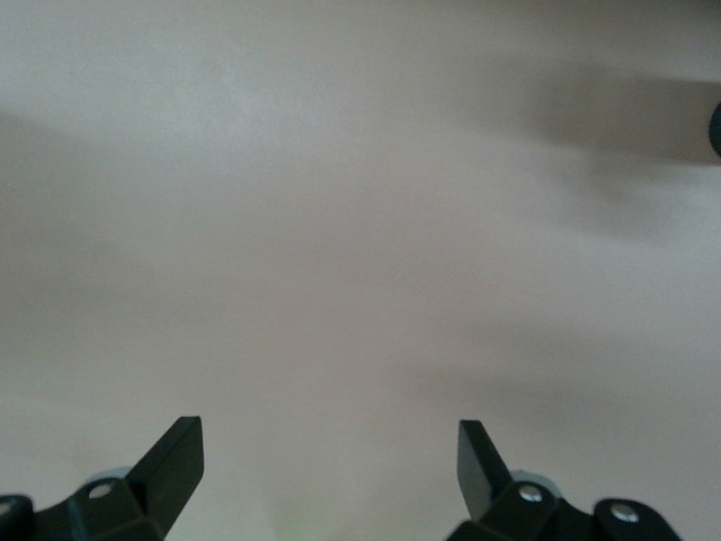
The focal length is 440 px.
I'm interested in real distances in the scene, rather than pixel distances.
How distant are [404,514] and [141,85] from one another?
702 millimetres

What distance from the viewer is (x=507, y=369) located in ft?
1.962

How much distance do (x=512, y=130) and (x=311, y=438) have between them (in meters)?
0.503

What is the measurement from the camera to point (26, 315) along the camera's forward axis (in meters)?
0.620

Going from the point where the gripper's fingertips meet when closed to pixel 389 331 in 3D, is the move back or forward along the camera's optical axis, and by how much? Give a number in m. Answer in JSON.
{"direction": "forward", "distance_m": 0.433}

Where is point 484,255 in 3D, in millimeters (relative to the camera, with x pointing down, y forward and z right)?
(-22, 571, 159)

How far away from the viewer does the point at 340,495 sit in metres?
0.649

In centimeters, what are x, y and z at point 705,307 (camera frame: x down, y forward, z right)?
(4.6, 56.8, 45.0)

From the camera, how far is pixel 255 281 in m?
0.594

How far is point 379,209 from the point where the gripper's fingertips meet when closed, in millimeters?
429

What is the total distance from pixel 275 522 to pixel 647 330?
60.4 centimetres

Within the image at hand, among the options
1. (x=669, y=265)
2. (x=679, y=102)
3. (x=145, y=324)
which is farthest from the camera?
(x=145, y=324)

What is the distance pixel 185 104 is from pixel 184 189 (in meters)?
0.109

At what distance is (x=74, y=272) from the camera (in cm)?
60.5

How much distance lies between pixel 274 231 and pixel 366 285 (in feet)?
0.467

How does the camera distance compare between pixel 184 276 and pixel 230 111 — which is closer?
pixel 230 111

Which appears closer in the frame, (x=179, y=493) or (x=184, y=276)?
(x=179, y=493)

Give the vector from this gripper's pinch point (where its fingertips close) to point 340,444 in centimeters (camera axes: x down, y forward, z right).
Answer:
(19.1, 46.9, -2.2)

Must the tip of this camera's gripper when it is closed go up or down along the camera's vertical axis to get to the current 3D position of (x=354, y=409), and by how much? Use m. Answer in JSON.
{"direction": "down", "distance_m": 0.136}

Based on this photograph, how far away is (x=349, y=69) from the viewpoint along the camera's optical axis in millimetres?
538

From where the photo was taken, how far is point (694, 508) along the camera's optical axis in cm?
62.1

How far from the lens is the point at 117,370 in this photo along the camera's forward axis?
0.629m

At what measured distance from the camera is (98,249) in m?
0.597

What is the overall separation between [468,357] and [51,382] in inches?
23.96

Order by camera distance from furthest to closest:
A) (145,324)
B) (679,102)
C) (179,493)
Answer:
(145,324), (679,102), (179,493)

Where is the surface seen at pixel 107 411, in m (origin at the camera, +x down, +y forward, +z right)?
(0.208, 0.643, -0.380)

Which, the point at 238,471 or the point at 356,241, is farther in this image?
the point at 238,471
